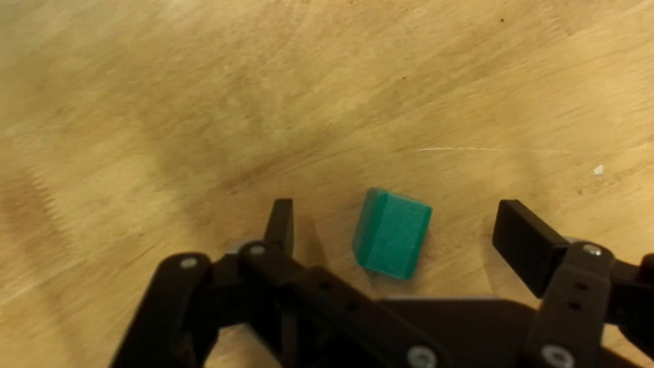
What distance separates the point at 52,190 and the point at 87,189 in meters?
0.02

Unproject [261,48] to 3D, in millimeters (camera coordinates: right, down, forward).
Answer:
(-34, -70, 192)

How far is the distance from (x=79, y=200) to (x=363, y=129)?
151 millimetres

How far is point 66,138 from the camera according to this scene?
0.19 m

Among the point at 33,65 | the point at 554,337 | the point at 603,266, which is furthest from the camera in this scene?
the point at 33,65

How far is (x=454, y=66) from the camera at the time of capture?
7.59 inches

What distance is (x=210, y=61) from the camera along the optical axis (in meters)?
0.19

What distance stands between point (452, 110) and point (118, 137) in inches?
6.79

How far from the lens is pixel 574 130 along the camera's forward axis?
0.19 meters

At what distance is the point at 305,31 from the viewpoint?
0.19 metres

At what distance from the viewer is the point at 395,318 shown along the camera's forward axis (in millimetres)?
77

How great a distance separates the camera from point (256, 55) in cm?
19.2

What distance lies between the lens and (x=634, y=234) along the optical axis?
0.637 feet

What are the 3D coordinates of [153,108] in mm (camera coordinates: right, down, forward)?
(-90, -40, 193)

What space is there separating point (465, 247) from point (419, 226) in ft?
0.14

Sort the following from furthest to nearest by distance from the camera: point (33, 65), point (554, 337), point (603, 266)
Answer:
point (33, 65) → point (603, 266) → point (554, 337)

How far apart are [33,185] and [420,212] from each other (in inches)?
7.69

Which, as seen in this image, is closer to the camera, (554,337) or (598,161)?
(554,337)

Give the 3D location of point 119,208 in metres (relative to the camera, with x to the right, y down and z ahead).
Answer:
(-0.108, 0.012, 0.194)

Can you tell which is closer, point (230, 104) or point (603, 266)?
point (603, 266)

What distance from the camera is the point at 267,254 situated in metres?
0.11

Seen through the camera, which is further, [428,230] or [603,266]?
[428,230]

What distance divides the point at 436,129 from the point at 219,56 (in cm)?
11.7
